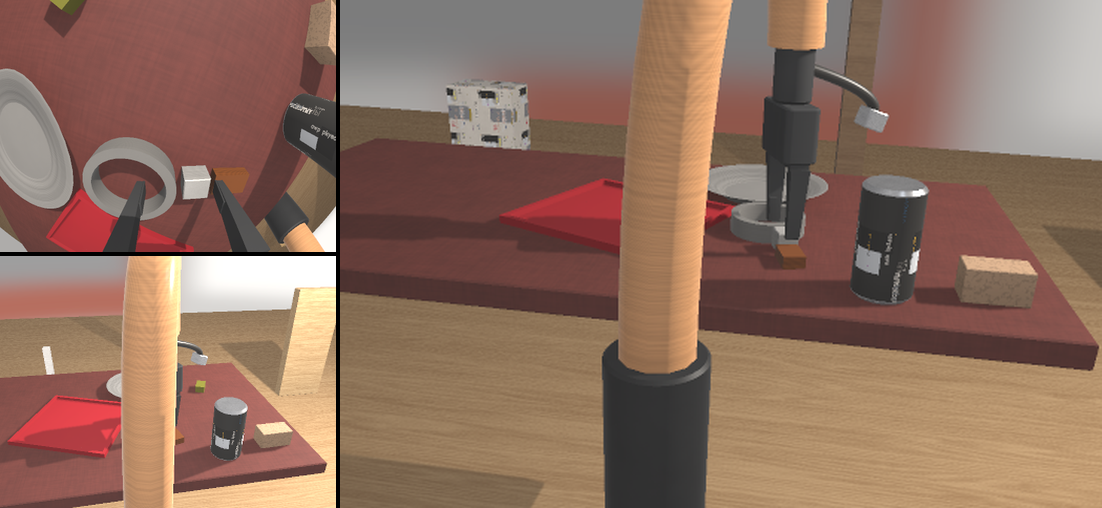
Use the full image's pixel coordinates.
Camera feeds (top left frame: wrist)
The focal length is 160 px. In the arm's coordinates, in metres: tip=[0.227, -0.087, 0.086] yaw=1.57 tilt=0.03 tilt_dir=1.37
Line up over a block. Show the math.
Block: at (230, 178)
Going straight down, the gripper lands at: (178, 175)
Gap right in the picture ≈ 0.055 m
Gap up in the picture ≈ 0.002 m
Picture right, in the arm's axes = (cos(yaw), sin(yaw)) = (cos(1.57), sin(1.57)) = (0.001, 1.000)
Picture up, in the arm's axes = (-sin(yaw), cos(yaw)) = (-1.000, 0.001)
Move = gap right × picture right + gap up × picture up = 0.055 × (0.001, 1.000) + 0.002 × (-1.000, 0.001) = (-0.002, 0.055) m
Target = tip + move = (0.227, -0.087) + (-0.002, 0.055) = (0.225, -0.032) m
Length of the move = √((-0.002)² + 0.055²) = 0.055 m
Lined up before the move (within 0.02 m)? 0.055 ≥ 0.02, so no
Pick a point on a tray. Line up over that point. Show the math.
Tray: at (98, 229)
Going straight down, the gripper lands at: (178, 175)
Gap right in the picture ≈ -0.120 m
Gap up in the picture ≈ -0.114 m
Picture right, in the arm's axes = (cos(yaw), sin(yaw)) = (cos(1.57), sin(1.57)) = (0.001, 1.000)
Picture up, in the arm's axes = (-sin(yaw), cos(yaw)) = (-1.000, 0.001)
Move = gap right × picture right + gap up × picture up = -0.120 × (0.001, 1.000) + (-0.114) × (-1.000, 0.001) = (0.114, -0.120) m
Target = tip + move = (0.227, -0.087) + (0.114, -0.120) = (0.341, -0.207) m
Length of the move = √(0.114² + (-0.120)²) = 0.166 m
Lined up before the move (within 0.02 m)? 0.166 ≥ 0.02, so no
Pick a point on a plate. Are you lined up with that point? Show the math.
Plate: at (24, 140)
Going straight down, the gripper lands at: (178, 175)
Gap right in the picture ≈ -0.194 m
Gap up in the picture ≈ 0.039 m
Picture right, in the arm's axes = (cos(yaw), sin(yaw)) = (cos(1.57), sin(1.57)) = (0.001, 1.000)
Picture up, in the arm's axes = (-sin(yaw), cos(yaw)) = (-1.000, 0.001)
Move = gap right × picture right + gap up × picture up = -0.194 × (0.001, 1.000) + 0.039 × (-1.000, 0.001) = (-0.039, -0.194) m
Target = tip + move = (0.227, -0.087) + (-0.039, -0.194) = (0.188, -0.281) m
Length of the move = √((-0.039)² + (-0.194)²) = 0.198 m
Lined up (within 0.02 m)? 0.198 ≥ 0.02, so no
